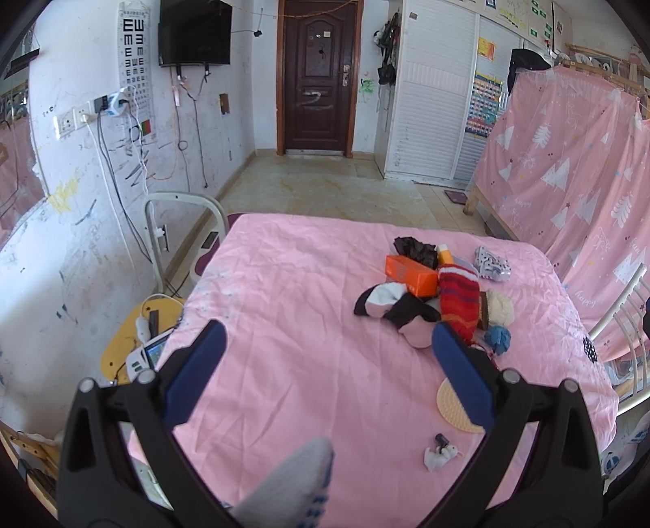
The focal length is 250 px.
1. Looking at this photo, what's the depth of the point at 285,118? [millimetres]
Approx. 2581mm.
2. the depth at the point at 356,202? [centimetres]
Approx. 202.6cm.
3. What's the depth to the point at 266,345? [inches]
Approx. 8.9in.
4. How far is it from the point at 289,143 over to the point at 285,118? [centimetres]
Approx. 31.6cm.
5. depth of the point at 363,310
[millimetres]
Approx. 259mm.
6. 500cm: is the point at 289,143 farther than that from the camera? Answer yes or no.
No.
